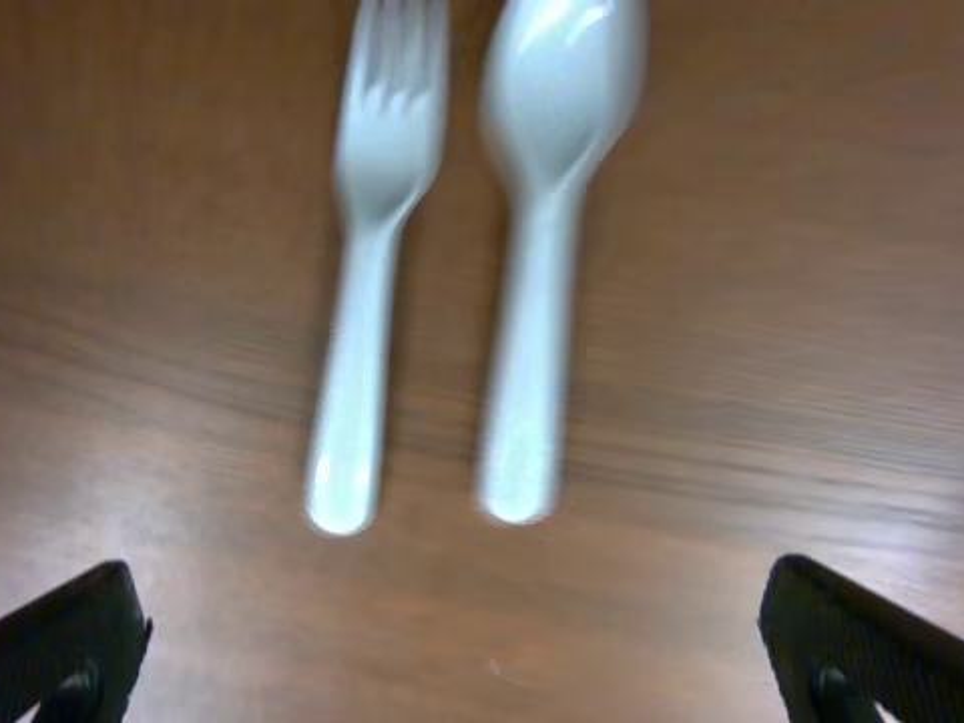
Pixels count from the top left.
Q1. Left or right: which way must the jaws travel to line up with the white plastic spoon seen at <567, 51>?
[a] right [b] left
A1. a

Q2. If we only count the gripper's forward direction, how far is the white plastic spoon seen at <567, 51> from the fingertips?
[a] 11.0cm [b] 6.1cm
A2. a

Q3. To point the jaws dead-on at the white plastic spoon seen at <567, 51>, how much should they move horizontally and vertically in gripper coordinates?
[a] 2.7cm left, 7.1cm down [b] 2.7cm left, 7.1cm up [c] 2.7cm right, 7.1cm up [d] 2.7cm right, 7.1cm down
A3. c

